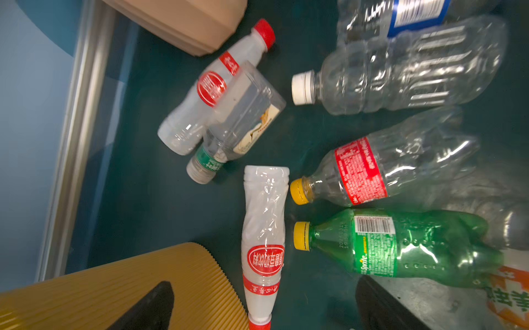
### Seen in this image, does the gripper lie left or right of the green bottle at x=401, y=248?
left

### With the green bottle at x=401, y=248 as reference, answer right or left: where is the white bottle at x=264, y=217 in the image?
left

